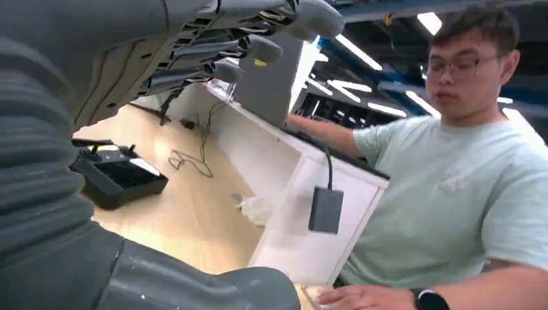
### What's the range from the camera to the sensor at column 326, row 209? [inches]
approx. 16.7 inches

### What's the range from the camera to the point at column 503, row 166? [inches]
approx. 21.4 inches

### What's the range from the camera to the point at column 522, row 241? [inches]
approx. 17.9 inches

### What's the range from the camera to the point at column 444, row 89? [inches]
approx. 24.0 inches

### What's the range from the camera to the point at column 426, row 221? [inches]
approx. 24.2 inches

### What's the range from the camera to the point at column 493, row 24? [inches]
approx. 21.6 inches

